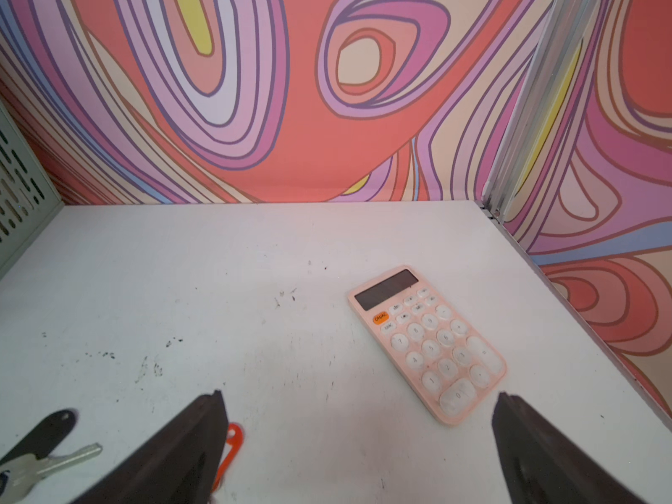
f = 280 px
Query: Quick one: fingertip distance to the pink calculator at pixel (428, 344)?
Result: roughly 17.7 cm
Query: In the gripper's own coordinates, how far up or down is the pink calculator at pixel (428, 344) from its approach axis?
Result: down by 9.9 cm
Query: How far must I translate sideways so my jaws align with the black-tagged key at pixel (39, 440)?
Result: left by 22.1 cm
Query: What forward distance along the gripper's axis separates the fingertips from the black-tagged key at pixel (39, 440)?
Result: roughly 5.3 cm
